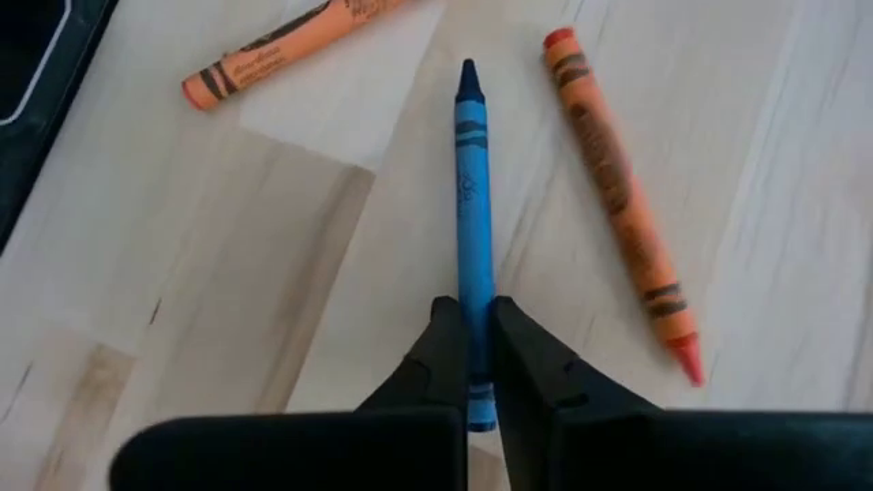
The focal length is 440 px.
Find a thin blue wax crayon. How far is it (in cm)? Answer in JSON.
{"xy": [472, 233], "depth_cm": 10.0}
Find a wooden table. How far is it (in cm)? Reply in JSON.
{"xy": [205, 246], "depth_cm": 11.3}
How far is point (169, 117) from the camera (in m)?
0.117
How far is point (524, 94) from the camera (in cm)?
10.9
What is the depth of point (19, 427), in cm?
11.3
